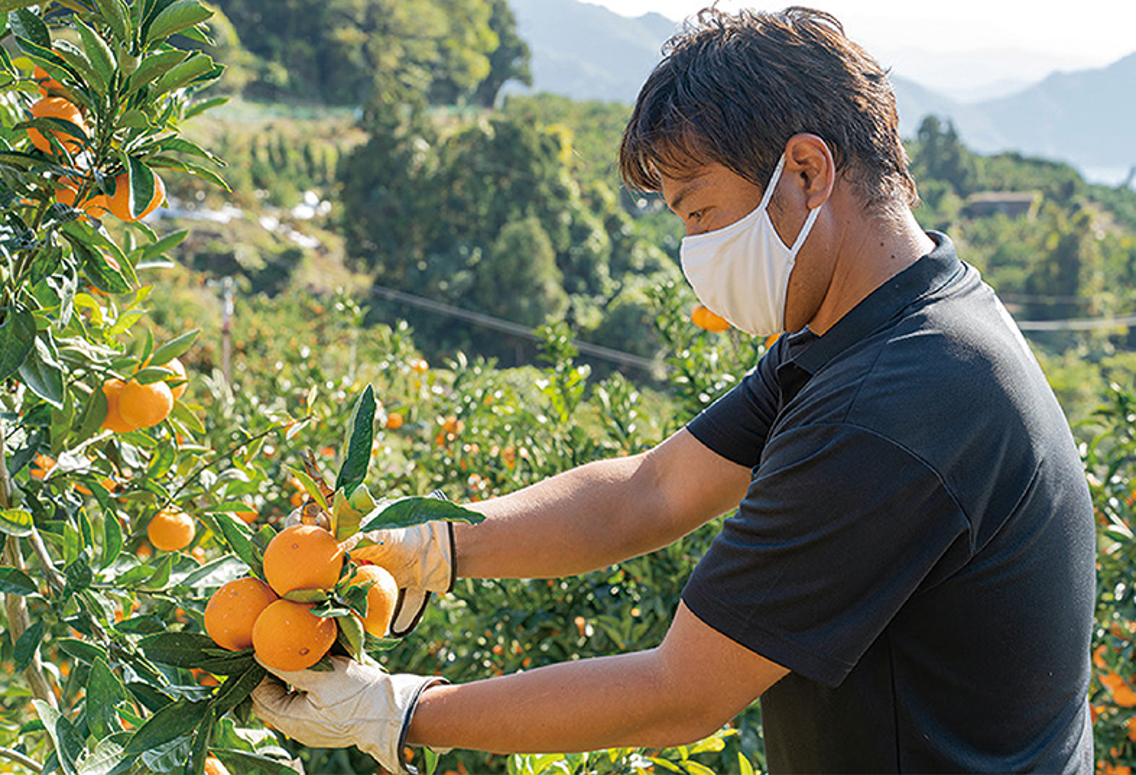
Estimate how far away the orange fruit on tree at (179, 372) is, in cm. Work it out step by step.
Opposite edges: (172, 359), (181, 396)
Real size ≈ 5.0 cm
Size in pixels = √((181 - 172)² + (396 - 359)²) = 38 px
Focal length ≈ 930 px
Depth = focal length · real size / size in pixels = 930 · 5.0 / 38 = 122.4 cm
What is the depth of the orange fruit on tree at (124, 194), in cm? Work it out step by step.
Opposite edges: (106, 198), (165, 198)
Real size ≈ 6.0 cm
Size in pixels = 165 - 106 = 59 px
Depth = focal length · real size / size in pixels = 930 · 6.0 / 59 = 94.6 cm
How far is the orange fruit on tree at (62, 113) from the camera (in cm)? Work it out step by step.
Opposite edges: (27, 129), (87, 129)
Real size ≈ 6.1 cm
Size in pixels = 87 - 27 = 60 px
Depth = focal length · real size / size in pixels = 930 · 6.1 / 60 = 94.5 cm
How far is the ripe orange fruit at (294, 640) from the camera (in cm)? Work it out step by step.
Opposite edges: (251, 634), (337, 634)
Real size ≈ 7.2 cm
Size in pixels = 337 - 251 = 86 px
Depth = focal length · real size / size in pixels = 930 · 7.2 / 86 = 77.9 cm
